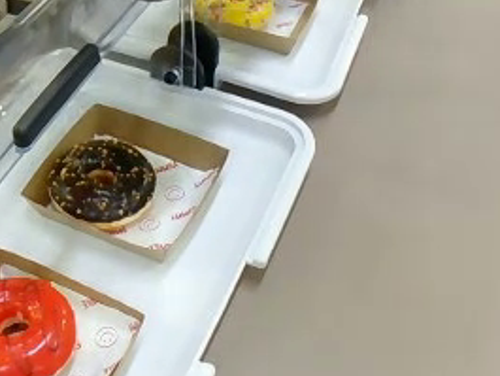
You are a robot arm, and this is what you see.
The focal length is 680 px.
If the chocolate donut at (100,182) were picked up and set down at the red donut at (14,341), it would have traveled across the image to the left.
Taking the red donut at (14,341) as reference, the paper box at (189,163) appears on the right side in the photo.
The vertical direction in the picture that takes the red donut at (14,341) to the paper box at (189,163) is up.
